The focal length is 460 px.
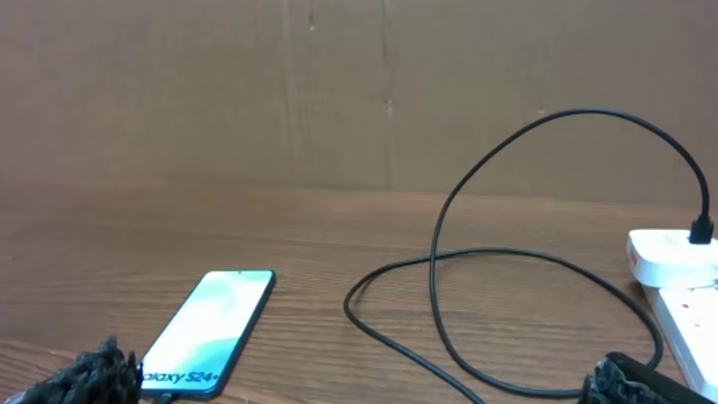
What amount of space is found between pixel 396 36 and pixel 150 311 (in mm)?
417

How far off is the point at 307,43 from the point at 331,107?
0.293 ft

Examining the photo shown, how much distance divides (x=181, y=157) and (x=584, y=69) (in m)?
0.594

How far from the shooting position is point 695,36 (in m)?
0.480

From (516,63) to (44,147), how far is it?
80.4 cm

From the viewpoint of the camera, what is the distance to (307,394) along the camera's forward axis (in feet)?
1.086

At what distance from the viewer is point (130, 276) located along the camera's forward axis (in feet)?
1.640

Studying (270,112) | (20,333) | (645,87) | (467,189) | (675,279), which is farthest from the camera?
(270,112)

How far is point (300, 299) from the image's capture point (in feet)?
1.435

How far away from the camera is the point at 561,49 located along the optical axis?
52.5 cm

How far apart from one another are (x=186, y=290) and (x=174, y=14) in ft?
1.350

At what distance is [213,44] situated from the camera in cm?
66.0

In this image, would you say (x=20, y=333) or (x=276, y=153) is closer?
(x=20, y=333)

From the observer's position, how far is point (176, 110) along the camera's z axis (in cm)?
72.0

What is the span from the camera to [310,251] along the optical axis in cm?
51.5

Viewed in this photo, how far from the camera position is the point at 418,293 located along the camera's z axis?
0.428 meters

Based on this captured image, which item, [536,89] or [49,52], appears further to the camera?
[49,52]

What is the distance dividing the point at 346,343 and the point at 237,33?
1.523ft

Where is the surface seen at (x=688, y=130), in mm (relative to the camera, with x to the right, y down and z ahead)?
(376, -81, 514)

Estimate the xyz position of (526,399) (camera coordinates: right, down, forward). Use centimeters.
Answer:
(11.4, 13.4, 30.9)

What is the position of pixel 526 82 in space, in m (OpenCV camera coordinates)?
(0.201, -0.144, 0.550)

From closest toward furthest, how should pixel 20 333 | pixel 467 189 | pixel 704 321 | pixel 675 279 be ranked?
1. pixel 704 321
2. pixel 675 279
3. pixel 20 333
4. pixel 467 189
